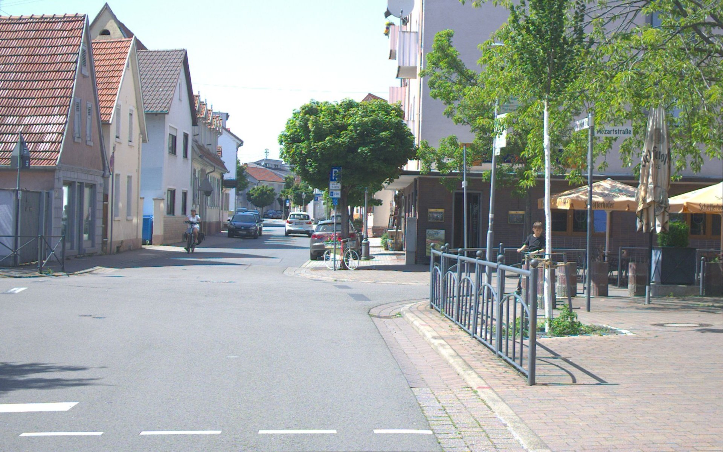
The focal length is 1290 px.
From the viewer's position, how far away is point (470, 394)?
418 inches

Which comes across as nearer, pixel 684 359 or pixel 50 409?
pixel 50 409

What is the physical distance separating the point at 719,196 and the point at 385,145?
9.43m

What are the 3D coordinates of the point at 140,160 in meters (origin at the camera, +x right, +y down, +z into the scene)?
(-8.23, -2.27, 48.53)

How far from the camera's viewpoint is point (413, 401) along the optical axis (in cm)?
1007

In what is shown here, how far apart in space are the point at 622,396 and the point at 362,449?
3.08 m

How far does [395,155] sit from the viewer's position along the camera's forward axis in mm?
37207

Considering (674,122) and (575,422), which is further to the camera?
(674,122)

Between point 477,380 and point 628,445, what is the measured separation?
3.29 metres

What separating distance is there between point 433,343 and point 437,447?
7.27m

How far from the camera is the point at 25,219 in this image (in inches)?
1315

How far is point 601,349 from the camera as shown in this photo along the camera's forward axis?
44.5 ft

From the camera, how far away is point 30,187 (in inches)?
1316

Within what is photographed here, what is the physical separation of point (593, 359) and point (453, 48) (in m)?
23.1

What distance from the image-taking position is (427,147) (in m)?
38.7

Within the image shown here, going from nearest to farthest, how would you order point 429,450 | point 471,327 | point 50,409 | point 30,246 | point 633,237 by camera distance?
point 429,450 < point 50,409 < point 471,327 < point 30,246 < point 633,237

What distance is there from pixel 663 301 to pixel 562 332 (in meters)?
6.99

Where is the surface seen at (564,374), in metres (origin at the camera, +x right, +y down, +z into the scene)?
(1.83, 1.35, 11.50)

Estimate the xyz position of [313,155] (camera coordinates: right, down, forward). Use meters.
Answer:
(-1.35, -1.95, 38.33)

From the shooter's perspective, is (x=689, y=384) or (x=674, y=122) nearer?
(x=689, y=384)

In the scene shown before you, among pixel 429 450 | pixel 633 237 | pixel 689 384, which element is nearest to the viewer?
pixel 429 450

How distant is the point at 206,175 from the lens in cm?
6842

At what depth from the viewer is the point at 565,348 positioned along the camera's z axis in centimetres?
1375
